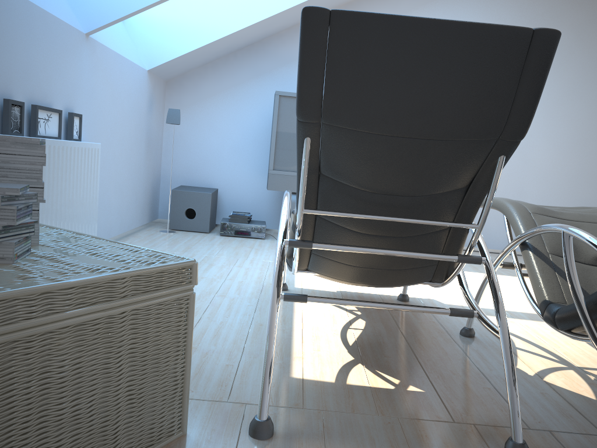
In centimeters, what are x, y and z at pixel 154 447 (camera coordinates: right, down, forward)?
(-38, 60, 138)

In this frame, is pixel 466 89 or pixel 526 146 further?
pixel 526 146

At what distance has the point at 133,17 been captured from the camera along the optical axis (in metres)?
4.73

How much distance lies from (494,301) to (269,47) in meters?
4.32

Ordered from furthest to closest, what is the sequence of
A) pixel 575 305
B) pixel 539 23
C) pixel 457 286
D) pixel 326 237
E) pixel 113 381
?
pixel 539 23
pixel 457 286
pixel 326 237
pixel 575 305
pixel 113 381

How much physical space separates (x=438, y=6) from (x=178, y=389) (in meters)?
5.09

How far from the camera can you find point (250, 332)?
2.39 metres

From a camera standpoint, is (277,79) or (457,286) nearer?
(457,286)

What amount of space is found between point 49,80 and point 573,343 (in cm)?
322

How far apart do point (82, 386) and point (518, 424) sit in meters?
1.23

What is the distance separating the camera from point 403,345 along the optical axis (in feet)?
7.88

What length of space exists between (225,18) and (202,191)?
1641 mm

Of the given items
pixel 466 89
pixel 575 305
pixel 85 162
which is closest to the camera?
pixel 466 89

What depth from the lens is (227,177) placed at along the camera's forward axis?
5.58 m

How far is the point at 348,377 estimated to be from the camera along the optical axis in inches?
78.3

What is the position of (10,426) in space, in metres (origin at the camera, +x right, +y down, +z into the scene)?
(-0.57, 0.40, 1.03)

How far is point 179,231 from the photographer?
5.13 m

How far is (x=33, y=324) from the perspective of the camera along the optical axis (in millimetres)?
1021

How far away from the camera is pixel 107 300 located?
1182mm

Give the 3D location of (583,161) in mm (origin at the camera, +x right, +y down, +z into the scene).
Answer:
(3053, -672, 5542)

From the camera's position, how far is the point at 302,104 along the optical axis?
5.19ft

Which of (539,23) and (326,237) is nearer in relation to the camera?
(326,237)

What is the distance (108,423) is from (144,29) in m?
4.27
